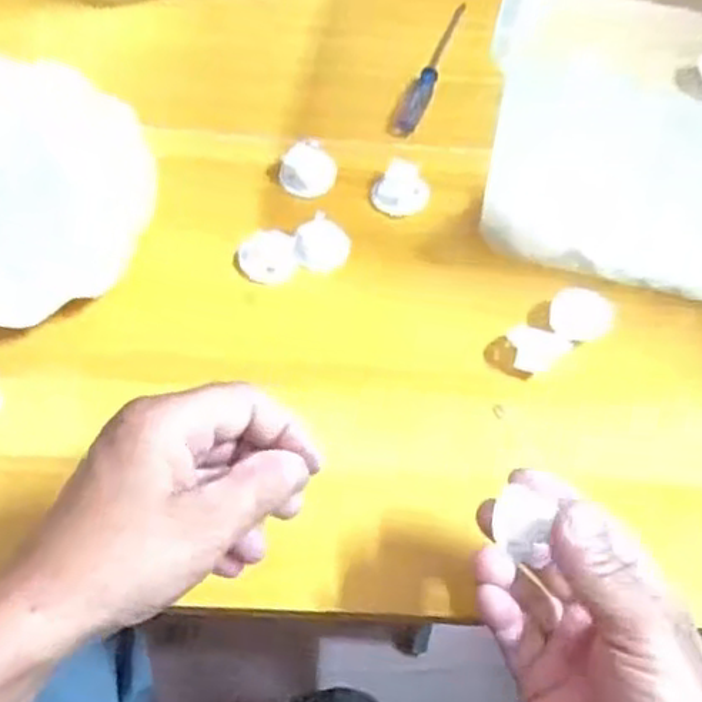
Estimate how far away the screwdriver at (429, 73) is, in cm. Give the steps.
Opposite edges: (466, 6), (392, 135)
Physical size across the line of sight ≈ 9.5 cm
Size in the image = sqrt((466 - 392)^2 + (135 - 6)^2) = 149 px
Focal length ≈ 920 px
Depth = focal length * physical size / size in the image = 920 * 9.5 / 149 = 58.7 cm
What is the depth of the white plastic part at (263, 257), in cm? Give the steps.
Opposite edges: (233, 260), (299, 260)
Physical size across the line of sight ≈ 3.8 cm
Size in the image = 299 - 233 = 66 px
Depth = focal length * physical size / size in the image = 920 * 3.8 / 66 = 53.0 cm
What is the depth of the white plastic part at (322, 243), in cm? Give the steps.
Opposite edges: (321, 212), (321, 274)
Physical size across the line of sight ≈ 3.6 cm
Size in the image = 274 - 212 = 62 px
Depth = focal length * physical size / size in the image = 920 * 3.6 / 62 = 53.4 cm
